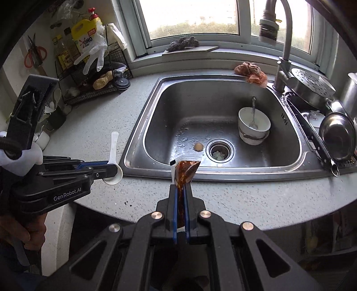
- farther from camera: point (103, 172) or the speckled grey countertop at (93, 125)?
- The speckled grey countertop at (93, 125).
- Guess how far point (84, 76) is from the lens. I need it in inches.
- 19.6 inches.
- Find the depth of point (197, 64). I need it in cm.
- 46.8 centimetres.
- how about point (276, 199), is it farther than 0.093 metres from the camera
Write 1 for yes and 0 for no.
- 1
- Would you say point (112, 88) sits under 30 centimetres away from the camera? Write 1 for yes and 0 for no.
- 0
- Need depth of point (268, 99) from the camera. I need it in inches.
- 15.0 inches.
